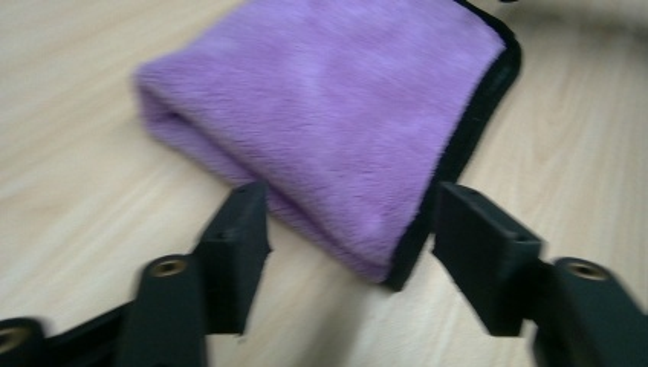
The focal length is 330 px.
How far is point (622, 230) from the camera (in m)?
0.179
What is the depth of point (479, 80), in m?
0.208
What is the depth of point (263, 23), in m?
0.194
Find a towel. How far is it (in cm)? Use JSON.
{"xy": [327, 97], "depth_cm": 18.0}
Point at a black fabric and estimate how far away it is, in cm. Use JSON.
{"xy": [500, 75], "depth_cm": 21.6}
